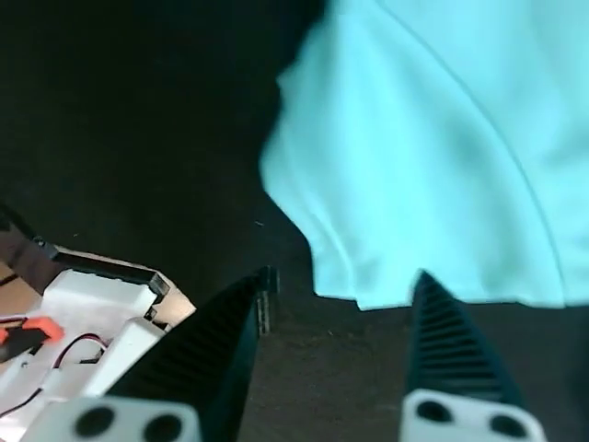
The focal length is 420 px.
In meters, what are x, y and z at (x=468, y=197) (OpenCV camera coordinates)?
(0.066, -0.007, 0.156)

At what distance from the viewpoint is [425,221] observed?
16.6 cm

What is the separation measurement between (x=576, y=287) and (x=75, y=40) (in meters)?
0.216

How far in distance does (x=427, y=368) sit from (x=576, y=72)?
3.93 inches

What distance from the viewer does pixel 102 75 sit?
15.7cm

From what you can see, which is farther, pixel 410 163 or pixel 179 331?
pixel 410 163

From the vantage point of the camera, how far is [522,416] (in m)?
0.074

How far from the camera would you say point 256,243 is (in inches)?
7.61

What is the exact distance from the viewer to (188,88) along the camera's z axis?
0.154 m

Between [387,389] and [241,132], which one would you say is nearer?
[241,132]

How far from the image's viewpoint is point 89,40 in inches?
5.90

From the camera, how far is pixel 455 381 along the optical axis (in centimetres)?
8.3

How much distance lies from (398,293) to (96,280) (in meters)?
0.162

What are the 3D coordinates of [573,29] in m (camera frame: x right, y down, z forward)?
(0.080, -0.052, 0.117)

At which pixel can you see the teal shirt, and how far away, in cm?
(442, 139), 14.4 cm

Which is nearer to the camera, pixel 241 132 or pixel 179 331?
pixel 179 331

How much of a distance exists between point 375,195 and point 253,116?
0.181ft

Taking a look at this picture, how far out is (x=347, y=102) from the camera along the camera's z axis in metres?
0.141
